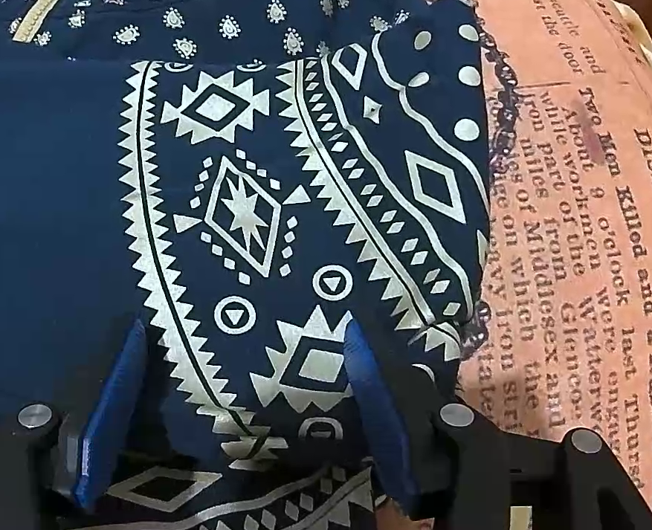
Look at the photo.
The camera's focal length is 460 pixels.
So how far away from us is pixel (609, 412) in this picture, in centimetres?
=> 13.5
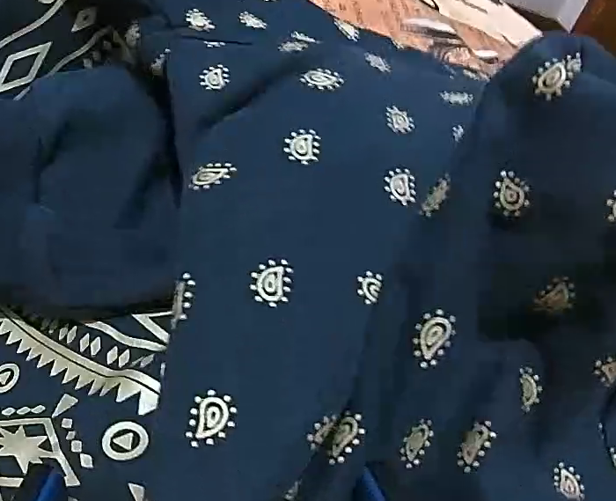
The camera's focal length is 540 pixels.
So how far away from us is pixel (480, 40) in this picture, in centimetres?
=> 41.8
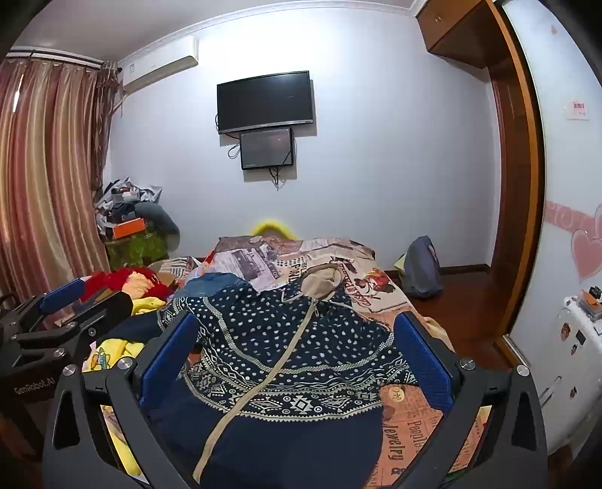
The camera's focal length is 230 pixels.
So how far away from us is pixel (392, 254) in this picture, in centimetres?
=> 182.8
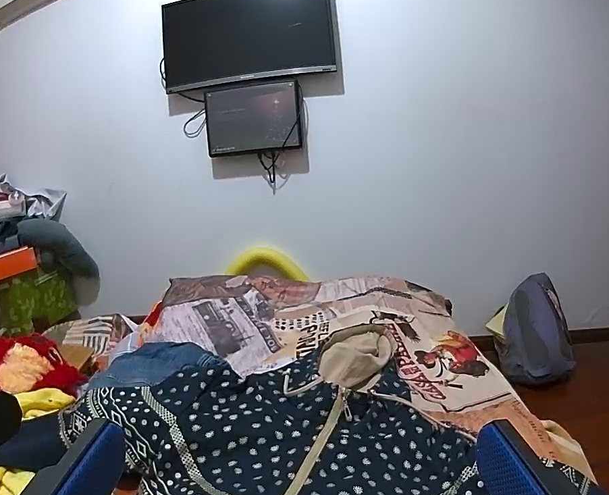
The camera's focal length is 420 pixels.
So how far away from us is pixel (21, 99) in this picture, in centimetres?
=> 179.5
